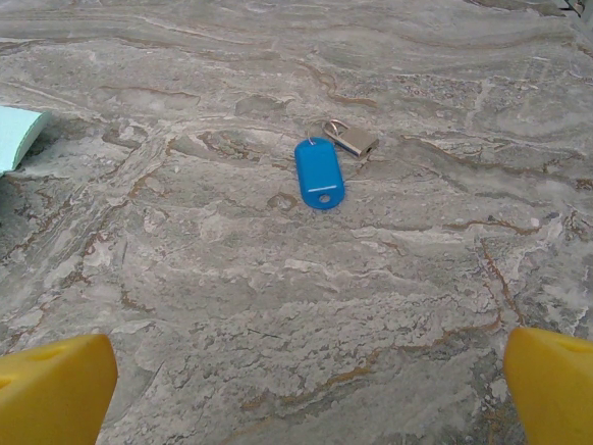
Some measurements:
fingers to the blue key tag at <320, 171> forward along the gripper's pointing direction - 11.9 centimeters
